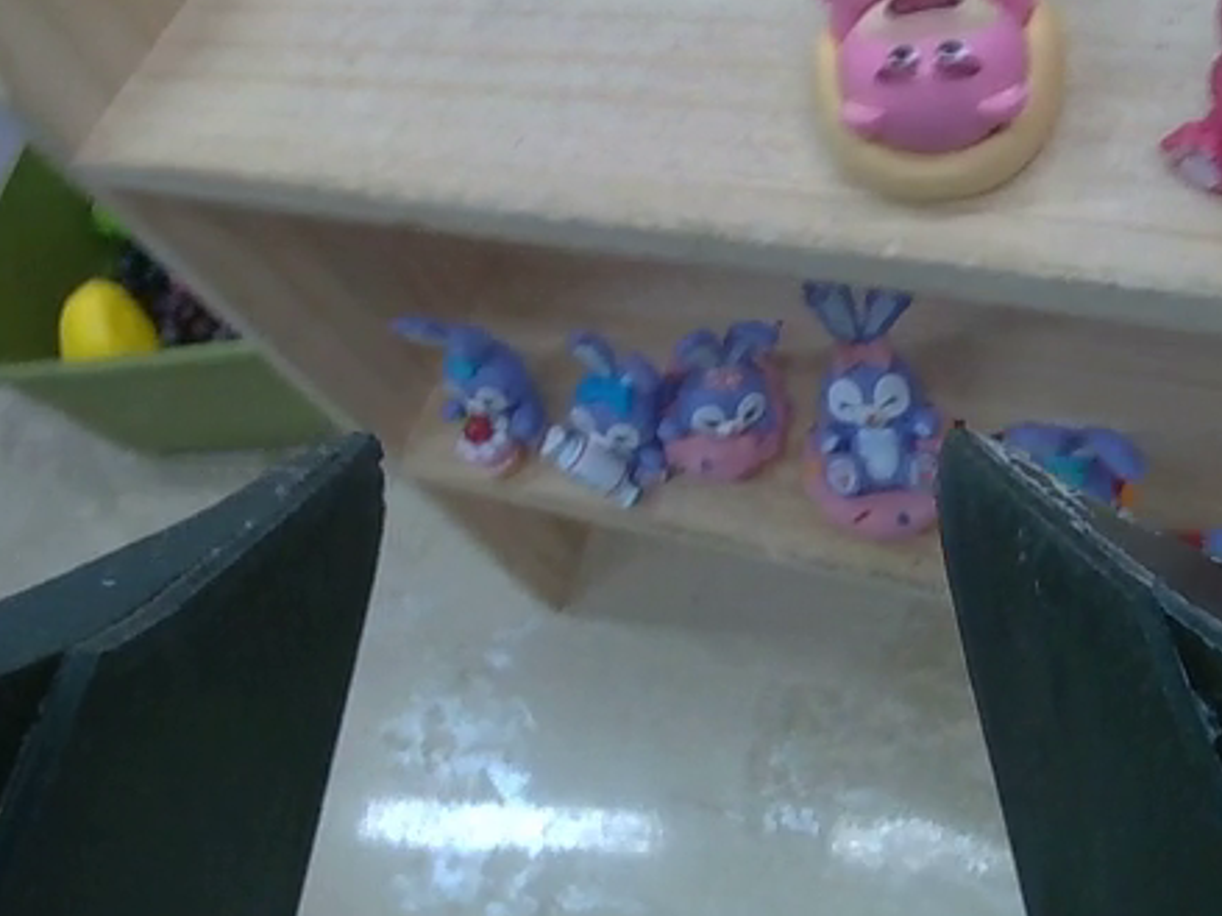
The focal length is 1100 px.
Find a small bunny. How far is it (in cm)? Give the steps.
Pixel: (491, 393)
Edges: (446, 398), (521, 360)
Span in the image = √((521 - 446)² + (398 - 360)²) = 84 px
Real span ≈ 3.6 cm
Distance from the camera = focal length · real span / span in the image = 1100 · 3.6 / 84 = 47.1 cm
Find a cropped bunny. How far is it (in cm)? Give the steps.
Pixel: (616, 407)
Edges: (572, 409), (658, 409)
Span in the image = 658 - 572 = 86 px
Real span ≈ 3.4 cm
Distance from the camera = focal length · real span / span in the image = 1100 · 3.4 / 86 = 43.5 cm
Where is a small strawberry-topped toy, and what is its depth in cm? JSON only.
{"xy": [942, 45], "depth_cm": 20.5}
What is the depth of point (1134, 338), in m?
0.43
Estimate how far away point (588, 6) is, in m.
0.29
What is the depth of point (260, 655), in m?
0.10
